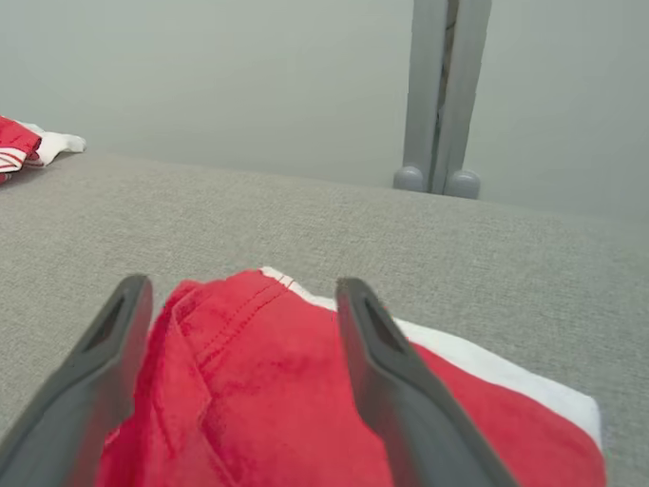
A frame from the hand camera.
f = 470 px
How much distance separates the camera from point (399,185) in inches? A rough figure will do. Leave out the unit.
28
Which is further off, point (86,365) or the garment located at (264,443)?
garment located at (264,443)
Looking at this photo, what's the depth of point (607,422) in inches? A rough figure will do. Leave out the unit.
9
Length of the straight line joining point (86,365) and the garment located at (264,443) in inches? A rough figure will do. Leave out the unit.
3
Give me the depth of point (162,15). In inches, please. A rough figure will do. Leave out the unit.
26
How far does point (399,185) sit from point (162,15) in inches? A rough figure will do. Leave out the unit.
17
